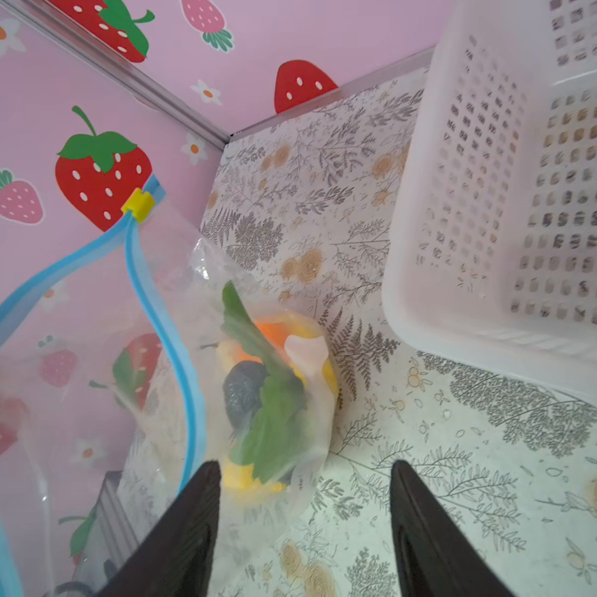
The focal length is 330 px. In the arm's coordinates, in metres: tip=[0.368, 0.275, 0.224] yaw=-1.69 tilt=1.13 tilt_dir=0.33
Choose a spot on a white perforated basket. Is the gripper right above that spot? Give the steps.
White perforated basket: at (586, 266)
Going straight down, the gripper lands at: (507, 476)
Error right in the picture ≈ 0.085 m
Error up in the picture ≈ 0.120 m
Picture right, in the arm's axes = (cos(yaw), sin(yaw)) = (cos(-1.69), sin(-1.69)) = (-0.119, -0.993)
Picture up, in the arm's axes = (-sin(yaw), cos(yaw)) = (0.993, -0.119)
Move = error right × picture right + error up × picture up = 0.085 × (-0.119, -0.993) + 0.120 × (0.993, -0.119) = (0.109, -0.099) m
New position = tip + move = (0.368, 0.275) + (0.109, -0.099) = (0.477, 0.176) m
Distance to move = √(0.109² + (-0.099)²) = 0.147 m
Lined up (within 0.02 m)? 0.147 ≥ 0.02, so no
